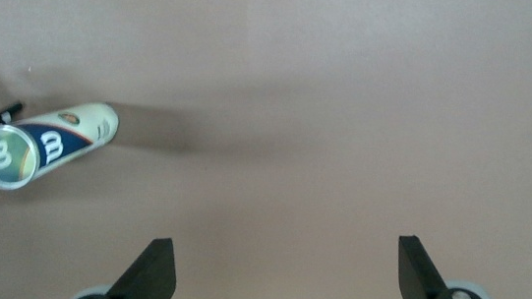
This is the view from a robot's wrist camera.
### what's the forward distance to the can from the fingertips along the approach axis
28.9 cm.

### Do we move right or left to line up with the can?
Left.

